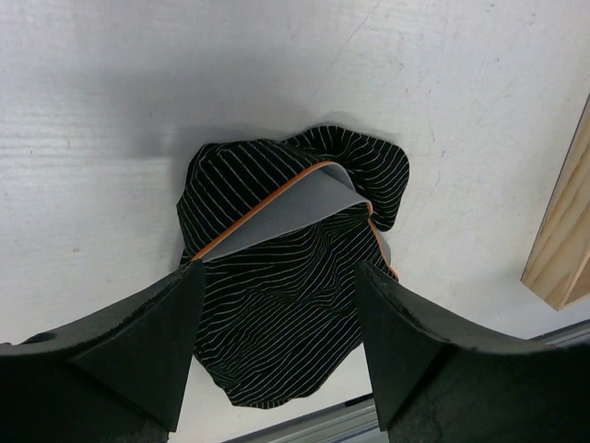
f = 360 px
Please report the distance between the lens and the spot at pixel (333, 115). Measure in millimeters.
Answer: 212
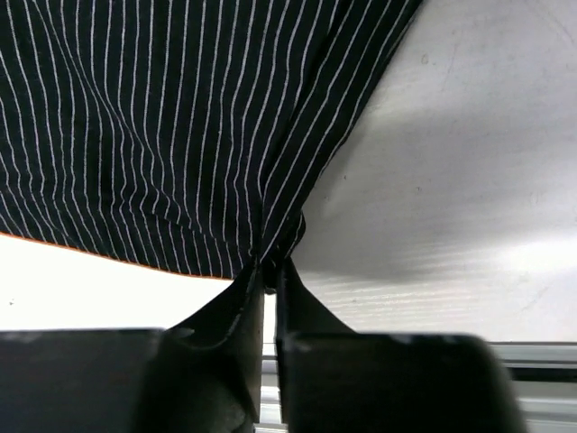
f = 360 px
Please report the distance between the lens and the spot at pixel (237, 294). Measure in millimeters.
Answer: 99
